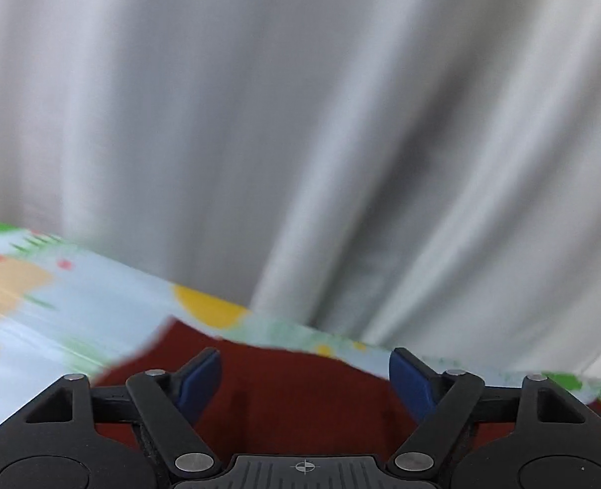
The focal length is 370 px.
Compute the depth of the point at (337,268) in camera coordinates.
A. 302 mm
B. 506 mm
A

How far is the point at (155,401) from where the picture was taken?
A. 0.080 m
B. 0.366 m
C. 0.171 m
A

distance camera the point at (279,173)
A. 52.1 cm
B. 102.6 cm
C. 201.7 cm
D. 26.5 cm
D

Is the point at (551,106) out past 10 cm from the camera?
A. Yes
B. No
A

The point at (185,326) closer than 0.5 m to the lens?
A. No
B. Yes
B

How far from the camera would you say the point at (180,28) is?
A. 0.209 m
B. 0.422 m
A

